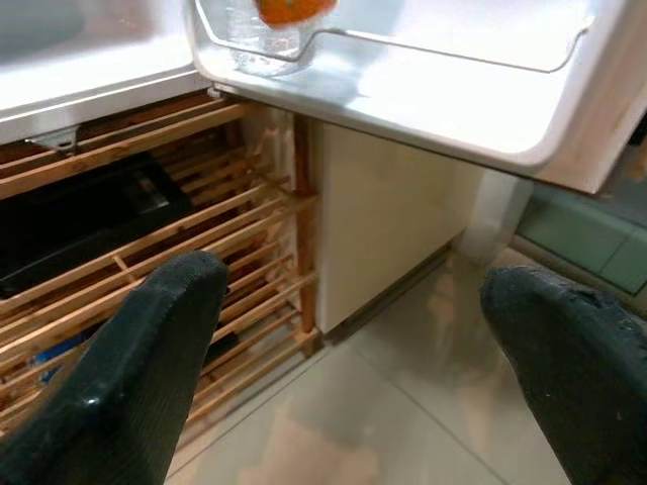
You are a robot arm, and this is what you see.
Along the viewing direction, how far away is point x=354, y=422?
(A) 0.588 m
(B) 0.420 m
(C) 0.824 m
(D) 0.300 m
(C)

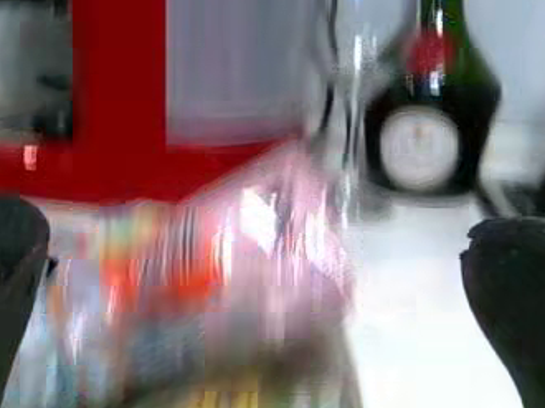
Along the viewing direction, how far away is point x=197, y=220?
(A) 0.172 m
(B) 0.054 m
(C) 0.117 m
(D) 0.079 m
(A)

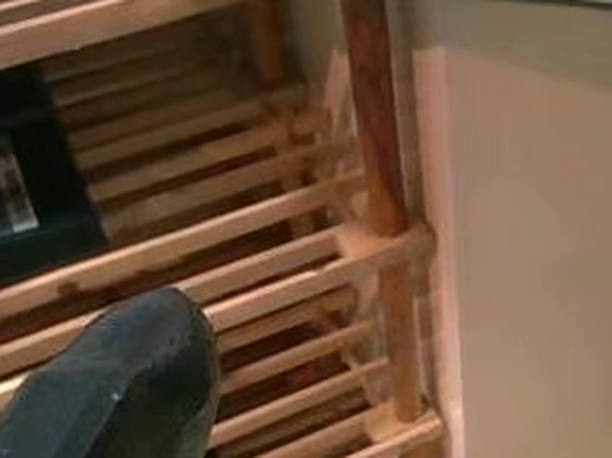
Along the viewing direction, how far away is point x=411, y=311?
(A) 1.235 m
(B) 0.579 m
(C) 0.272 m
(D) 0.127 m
(B)

